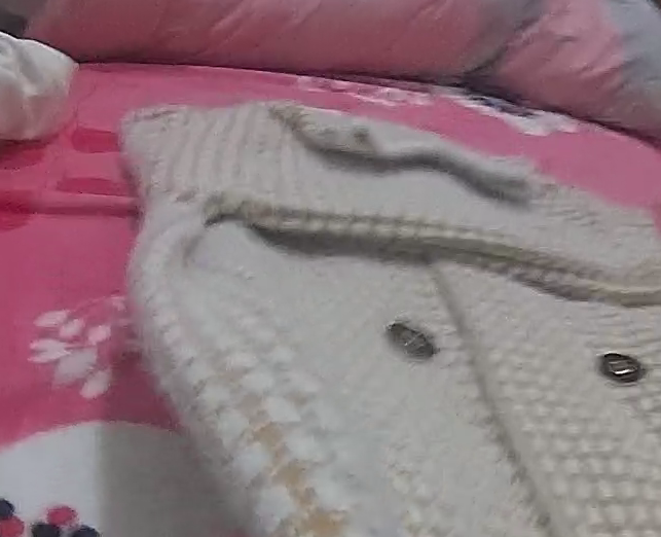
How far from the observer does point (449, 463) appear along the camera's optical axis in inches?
12.18

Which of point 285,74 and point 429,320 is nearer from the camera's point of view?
point 429,320

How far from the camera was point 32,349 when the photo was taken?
0.33 meters

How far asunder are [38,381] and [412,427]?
16.3 cm

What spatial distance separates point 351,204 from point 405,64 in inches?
18.93

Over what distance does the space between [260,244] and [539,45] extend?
28.32 inches

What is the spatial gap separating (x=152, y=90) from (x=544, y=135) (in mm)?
493

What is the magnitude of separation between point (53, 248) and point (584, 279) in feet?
1.12

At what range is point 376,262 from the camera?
0.45m

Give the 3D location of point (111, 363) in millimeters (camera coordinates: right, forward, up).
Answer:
(-98, 332, -40)

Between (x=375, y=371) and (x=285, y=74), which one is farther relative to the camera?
(x=285, y=74)

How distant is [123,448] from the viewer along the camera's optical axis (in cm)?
28.8

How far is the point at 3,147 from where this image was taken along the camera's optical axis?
20.62 inches

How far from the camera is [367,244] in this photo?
45.4 cm

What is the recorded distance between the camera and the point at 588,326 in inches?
18.07

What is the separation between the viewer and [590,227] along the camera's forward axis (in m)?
0.59

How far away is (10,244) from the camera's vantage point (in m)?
0.41

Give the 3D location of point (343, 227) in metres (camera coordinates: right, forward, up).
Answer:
(0.008, 0.447, 0.024)

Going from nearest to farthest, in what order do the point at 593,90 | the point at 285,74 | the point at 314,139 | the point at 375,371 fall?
the point at 375,371 → the point at 314,139 → the point at 285,74 → the point at 593,90

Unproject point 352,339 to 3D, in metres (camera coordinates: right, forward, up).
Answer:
(0.011, 0.376, -0.035)

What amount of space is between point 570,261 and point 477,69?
569mm

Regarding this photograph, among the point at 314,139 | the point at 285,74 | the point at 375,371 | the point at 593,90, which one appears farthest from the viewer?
the point at 593,90
